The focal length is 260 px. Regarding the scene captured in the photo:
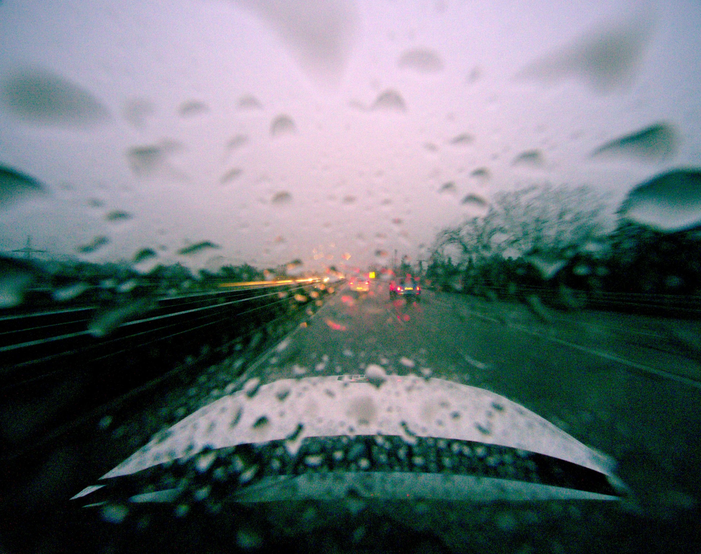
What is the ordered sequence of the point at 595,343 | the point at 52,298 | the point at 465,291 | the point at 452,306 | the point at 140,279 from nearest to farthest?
the point at 595,343 < the point at 452,306 < the point at 52,298 < the point at 465,291 < the point at 140,279

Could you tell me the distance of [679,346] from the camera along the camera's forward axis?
554 centimetres

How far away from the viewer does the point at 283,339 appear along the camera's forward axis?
652cm

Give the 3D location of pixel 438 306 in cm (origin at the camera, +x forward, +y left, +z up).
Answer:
(1511, -478, -175)

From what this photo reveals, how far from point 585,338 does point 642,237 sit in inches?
780

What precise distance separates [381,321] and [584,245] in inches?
973

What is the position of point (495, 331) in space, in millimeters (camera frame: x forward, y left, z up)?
(7105, -3805, -1506)

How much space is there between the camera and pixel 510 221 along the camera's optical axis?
30.2 metres

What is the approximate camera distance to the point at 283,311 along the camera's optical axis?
1046cm

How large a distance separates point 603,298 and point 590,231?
1261cm

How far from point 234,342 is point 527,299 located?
1671cm

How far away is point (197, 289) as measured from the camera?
25.4 m

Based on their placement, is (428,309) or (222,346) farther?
(428,309)

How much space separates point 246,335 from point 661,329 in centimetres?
1112

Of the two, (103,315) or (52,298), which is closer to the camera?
(103,315)

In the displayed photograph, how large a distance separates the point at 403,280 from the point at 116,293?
62.2ft

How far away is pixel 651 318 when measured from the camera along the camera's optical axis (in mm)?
8885

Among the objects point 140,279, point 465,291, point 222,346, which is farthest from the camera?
point 140,279

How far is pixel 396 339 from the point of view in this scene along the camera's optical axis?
6.38 meters

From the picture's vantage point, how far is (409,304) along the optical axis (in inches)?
606

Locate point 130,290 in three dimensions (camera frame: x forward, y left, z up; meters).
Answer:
(18.74, 16.08, -1.07)

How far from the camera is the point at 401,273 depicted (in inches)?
613

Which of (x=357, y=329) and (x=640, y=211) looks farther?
(x=640, y=211)
